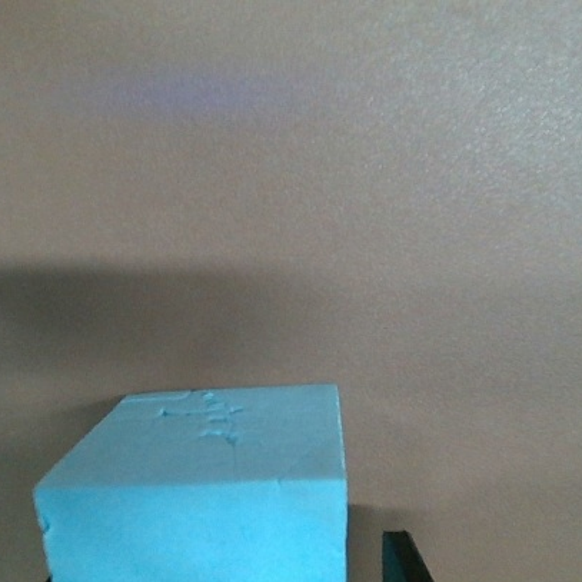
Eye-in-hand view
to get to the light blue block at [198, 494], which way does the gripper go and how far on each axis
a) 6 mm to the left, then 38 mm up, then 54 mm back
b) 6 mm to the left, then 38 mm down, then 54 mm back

a)

